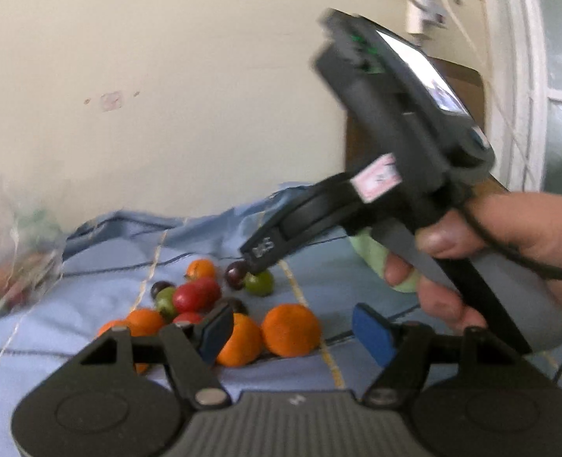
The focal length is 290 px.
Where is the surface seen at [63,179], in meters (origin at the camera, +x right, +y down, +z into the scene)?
(-0.327, -0.077, 0.341)

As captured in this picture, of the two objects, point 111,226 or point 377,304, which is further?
point 111,226

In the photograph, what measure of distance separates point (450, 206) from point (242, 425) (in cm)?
10.3

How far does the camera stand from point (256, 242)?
14.9 centimetres

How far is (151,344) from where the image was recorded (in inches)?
3.38

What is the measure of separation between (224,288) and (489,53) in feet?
2.354

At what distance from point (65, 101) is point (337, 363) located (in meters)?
0.458

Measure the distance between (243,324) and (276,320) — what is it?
0.022m

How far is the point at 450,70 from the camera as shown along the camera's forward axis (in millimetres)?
417

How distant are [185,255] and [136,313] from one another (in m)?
0.129

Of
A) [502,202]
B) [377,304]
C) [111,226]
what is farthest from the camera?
[111,226]

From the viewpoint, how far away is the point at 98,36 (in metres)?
0.281

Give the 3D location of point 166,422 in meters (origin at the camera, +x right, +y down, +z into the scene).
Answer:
(-0.024, 0.039, 0.047)

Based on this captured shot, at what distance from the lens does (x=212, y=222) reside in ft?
1.325

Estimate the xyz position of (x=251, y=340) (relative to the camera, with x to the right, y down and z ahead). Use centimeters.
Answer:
(-1.9, 7.0, 17.3)

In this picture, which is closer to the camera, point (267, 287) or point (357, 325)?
point (357, 325)

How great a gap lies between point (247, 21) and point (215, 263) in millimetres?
332

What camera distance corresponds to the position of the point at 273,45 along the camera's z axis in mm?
359

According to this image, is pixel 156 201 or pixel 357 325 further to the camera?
pixel 156 201

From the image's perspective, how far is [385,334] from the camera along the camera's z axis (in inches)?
4.02

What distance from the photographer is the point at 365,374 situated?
0.160 m

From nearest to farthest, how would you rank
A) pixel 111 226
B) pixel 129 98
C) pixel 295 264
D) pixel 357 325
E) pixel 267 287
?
pixel 357 325 → pixel 267 287 → pixel 295 264 → pixel 129 98 → pixel 111 226

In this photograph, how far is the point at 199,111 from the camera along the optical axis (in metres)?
0.371
